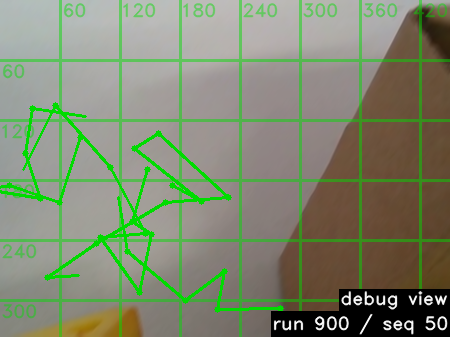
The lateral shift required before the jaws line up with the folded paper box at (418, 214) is 1 in right.
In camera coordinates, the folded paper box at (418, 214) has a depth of 3 in.
